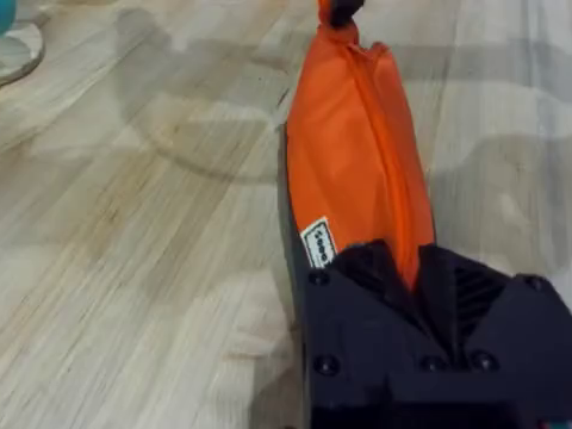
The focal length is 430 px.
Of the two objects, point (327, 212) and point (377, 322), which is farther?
point (327, 212)

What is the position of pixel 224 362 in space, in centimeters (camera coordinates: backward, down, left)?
(-23.3, 8.0, 3.3)

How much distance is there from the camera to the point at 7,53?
0.338m

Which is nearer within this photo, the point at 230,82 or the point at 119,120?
the point at 119,120

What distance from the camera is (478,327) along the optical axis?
0.390 ft

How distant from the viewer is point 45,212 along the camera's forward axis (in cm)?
27.0

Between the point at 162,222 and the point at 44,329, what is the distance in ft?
0.291

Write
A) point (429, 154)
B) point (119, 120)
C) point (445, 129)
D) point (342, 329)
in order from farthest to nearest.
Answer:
1. point (445, 129)
2. point (429, 154)
3. point (119, 120)
4. point (342, 329)

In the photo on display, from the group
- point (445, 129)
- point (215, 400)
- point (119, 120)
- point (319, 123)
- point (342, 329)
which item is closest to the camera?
point (342, 329)

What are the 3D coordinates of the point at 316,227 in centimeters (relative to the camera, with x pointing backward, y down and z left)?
(-23.8, 0.7, -1.7)

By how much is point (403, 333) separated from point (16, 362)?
19.8cm

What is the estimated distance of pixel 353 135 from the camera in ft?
0.758

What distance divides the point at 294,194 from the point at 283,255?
0.042m

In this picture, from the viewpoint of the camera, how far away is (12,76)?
33.0 centimetres

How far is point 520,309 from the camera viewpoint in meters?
0.123

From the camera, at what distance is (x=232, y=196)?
30.1 cm

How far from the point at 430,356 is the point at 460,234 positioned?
22.6cm

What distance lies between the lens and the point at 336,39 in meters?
0.266

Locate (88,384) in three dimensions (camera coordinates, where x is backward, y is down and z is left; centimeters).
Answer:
(-21.6, 8.4, 9.8)

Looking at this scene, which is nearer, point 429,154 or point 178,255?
point 178,255

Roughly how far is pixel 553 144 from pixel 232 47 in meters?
0.311

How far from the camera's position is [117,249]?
0.862ft

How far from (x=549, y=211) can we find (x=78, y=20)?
17.11 inches
